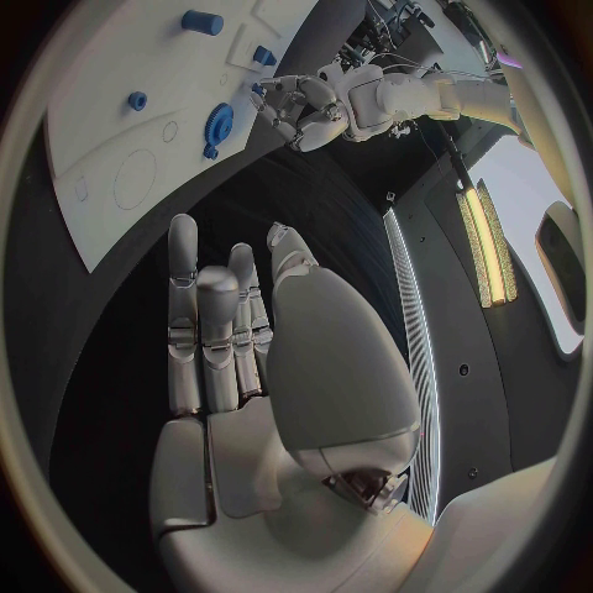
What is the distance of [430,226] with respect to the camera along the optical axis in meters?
1.821

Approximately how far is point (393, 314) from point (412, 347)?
38.6 cm

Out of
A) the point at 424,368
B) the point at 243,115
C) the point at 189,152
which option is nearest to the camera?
the point at 189,152

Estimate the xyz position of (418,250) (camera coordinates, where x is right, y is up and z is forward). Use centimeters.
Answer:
(180.5, 52.2, 194.6)

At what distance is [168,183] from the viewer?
0.188m

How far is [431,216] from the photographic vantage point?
1830 mm

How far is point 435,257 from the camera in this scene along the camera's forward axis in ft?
5.337

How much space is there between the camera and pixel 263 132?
1.389 ft

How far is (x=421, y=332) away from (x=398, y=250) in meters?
1.245

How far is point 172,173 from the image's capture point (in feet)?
0.602

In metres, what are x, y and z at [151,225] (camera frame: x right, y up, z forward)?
(-0.234, 0.094, 0.208)

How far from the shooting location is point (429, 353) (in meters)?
1.352

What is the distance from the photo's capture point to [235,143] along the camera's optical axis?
12.10 inches

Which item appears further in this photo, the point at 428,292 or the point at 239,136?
the point at 428,292

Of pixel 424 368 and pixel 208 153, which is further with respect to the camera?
pixel 424 368

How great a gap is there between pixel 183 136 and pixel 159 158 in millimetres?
42

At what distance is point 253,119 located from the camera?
0.299 m

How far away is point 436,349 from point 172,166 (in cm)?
207.2

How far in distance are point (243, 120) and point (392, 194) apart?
11.188ft

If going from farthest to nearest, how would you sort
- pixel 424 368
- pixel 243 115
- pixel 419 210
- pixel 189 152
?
pixel 419 210
pixel 424 368
pixel 243 115
pixel 189 152

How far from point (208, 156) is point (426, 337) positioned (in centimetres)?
210.1

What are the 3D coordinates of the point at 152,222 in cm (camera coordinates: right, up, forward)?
(-23.1, 9.6, 20.7)
